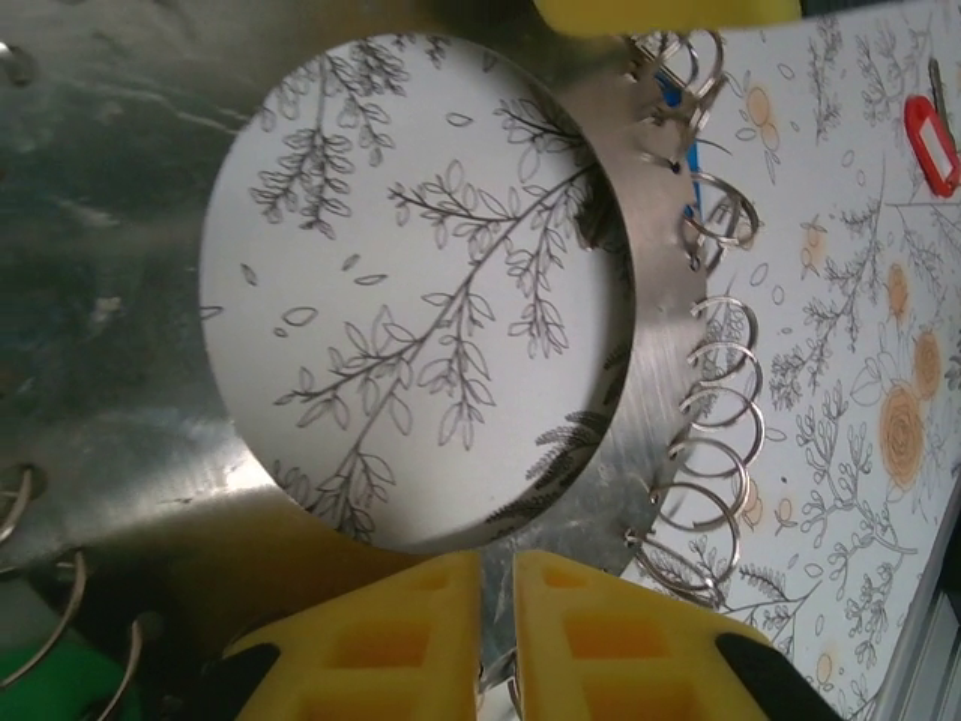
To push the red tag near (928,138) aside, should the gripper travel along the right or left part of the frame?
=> right
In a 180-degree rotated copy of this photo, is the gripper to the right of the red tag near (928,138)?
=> yes
